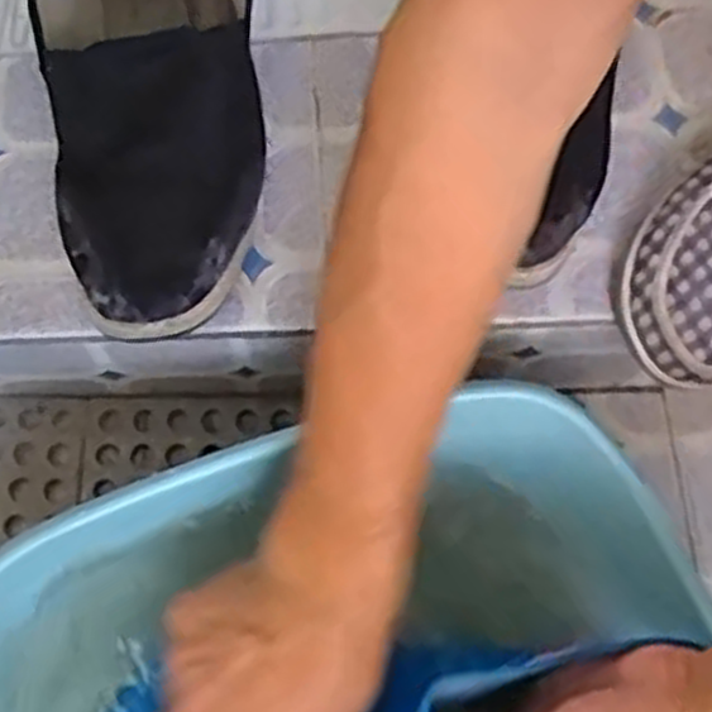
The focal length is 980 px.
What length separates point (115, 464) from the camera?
573 mm

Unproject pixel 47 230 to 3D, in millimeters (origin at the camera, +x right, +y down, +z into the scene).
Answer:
(-167, -67, 510)

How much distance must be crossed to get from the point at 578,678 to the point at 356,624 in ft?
0.273

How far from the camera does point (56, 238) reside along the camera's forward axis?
0.509 meters

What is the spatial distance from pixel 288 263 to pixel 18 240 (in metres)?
0.147

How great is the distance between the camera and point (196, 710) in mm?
414

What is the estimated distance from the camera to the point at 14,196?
51.5 cm

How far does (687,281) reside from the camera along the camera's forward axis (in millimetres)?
478

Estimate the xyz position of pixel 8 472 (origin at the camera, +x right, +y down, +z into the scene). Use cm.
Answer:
(-20.1, 6.6, 56.4)

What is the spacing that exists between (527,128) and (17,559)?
0.283m

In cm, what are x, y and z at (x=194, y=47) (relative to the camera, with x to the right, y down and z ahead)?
(-8.1, -15.5, 47.2)

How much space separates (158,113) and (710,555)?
37.8 cm

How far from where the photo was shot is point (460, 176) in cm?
34.5

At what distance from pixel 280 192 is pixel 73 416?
18.7cm

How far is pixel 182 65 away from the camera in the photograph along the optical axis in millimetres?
468

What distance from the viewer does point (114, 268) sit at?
1.510ft

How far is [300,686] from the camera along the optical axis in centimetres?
41.5

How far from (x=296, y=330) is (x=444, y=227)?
0.159 m
